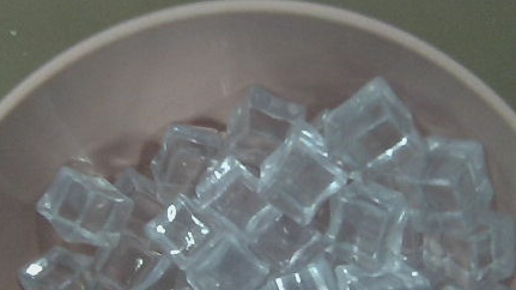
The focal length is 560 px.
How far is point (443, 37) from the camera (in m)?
0.254
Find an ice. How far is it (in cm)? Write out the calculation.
Location: (82, 205)
Edge pixels: (50, 186), (119, 232)
Apparent size = √((119 - 50)² + (232 - 186)²) = 83 px
Physical size ≈ 2.8 cm
Depth = focal length × physical size / apparent size = 560 × 2.8 / 83 = 18.9 cm
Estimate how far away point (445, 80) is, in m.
0.161
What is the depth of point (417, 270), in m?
0.193
